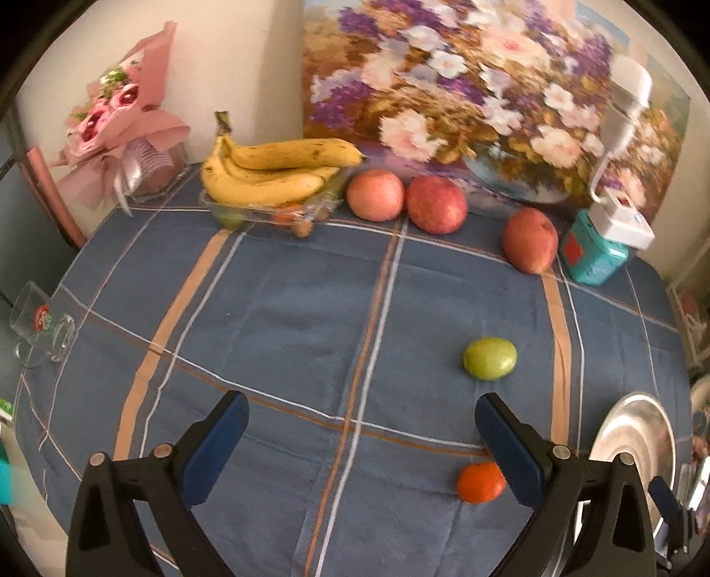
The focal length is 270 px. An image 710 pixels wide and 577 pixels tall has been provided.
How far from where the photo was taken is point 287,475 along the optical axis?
189 millimetres

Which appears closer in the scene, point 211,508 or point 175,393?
point 211,508

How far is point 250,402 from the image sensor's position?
22.0 centimetres

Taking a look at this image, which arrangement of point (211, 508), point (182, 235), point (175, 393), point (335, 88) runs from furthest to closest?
1. point (182, 235)
2. point (335, 88)
3. point (175, 393)
4. point (211, 508)

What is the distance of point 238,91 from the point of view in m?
0.330

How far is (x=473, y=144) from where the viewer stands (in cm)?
28.2

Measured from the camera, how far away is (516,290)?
282mm

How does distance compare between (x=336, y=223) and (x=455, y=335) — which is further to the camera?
(x=336, y=223)

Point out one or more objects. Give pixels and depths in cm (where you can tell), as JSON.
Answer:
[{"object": "bench", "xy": [288, 311], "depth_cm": 26.8}, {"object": "flower painting", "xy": [484, 89]}, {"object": "glass mug", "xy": [42, 326]}, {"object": "pink bouquet", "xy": [120, 128]}]

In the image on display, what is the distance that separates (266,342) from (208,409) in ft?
0.286

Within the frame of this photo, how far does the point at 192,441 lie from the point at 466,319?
257mm

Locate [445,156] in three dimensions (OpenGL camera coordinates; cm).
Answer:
(11.5, 20.5, -30.8)

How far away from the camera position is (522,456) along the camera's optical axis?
6.4 cm

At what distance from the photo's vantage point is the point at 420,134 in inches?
11.54

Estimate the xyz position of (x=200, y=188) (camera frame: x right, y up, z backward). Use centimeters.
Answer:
(-28.8, 22.3, -39.8)

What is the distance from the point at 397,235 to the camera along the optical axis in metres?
0.323

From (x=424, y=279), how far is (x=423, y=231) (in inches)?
3.14

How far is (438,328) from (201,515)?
289 millimetres
